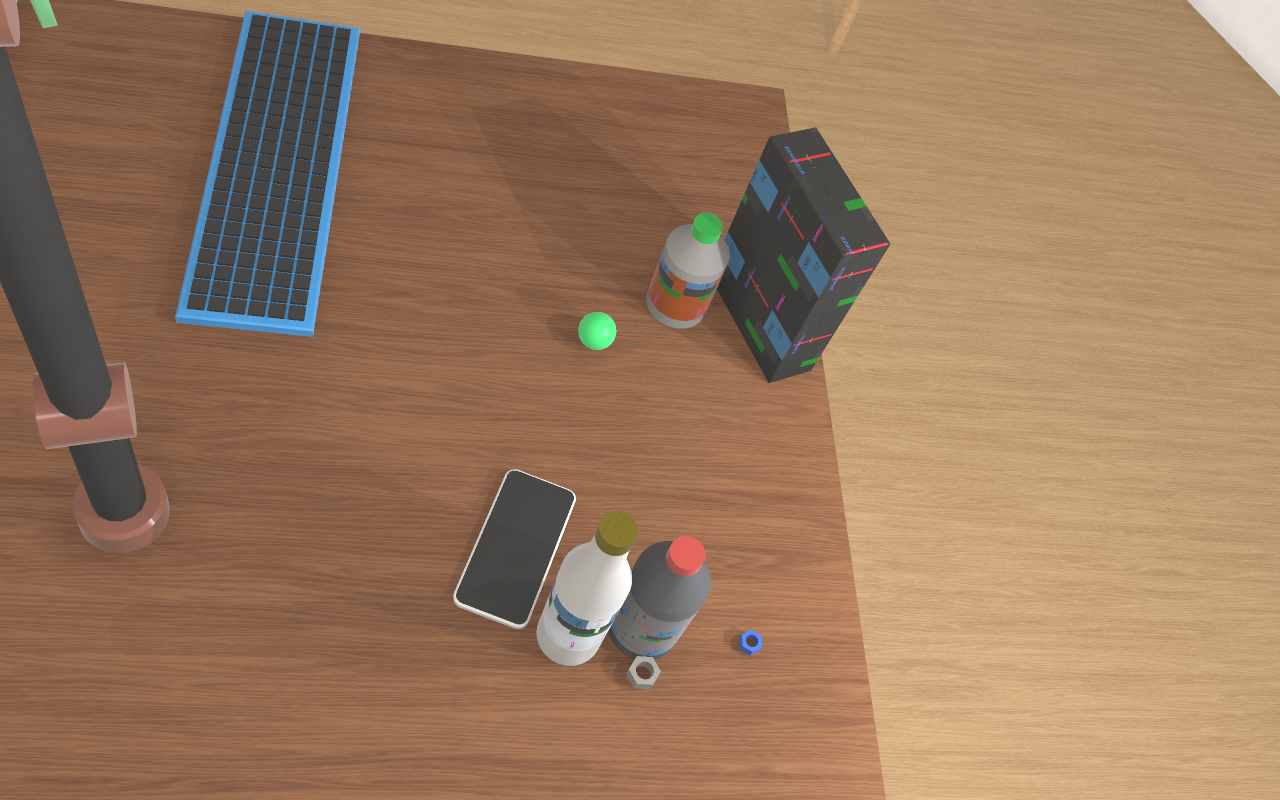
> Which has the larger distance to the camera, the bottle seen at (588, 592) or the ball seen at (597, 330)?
I think the ball.
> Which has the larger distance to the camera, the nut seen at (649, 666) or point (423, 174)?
I think point (423, 174).
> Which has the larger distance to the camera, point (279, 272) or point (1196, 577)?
I think point (1196, 577).
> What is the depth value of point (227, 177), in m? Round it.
Roughly 1.2 meters.
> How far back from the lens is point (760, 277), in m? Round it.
It's about 1.2 meters away.
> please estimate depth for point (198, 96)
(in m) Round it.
Its depth is about 1.3 meters.
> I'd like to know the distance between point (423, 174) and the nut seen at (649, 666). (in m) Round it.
Roughly 0.6 meters in a straight line.
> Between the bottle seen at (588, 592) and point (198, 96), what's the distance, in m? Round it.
They're about 0.8 meters apart.
